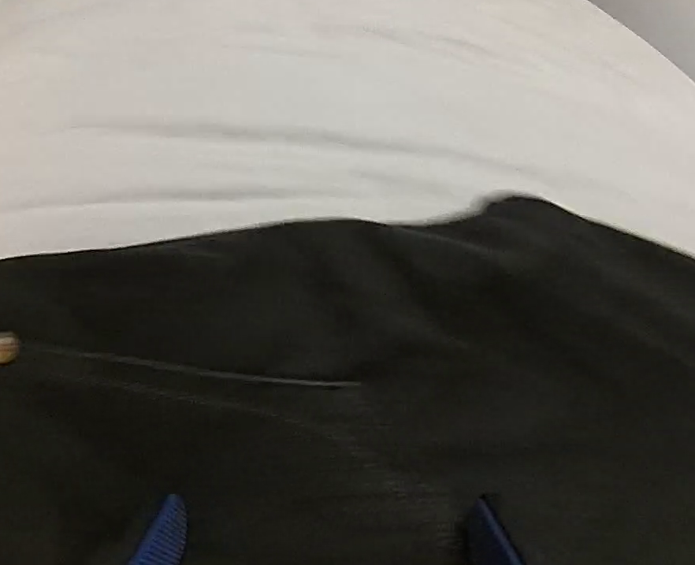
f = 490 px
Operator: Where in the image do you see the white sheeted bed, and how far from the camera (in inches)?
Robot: x=291, y=86, 8.6 inches
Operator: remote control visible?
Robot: nope
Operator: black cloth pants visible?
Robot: yep
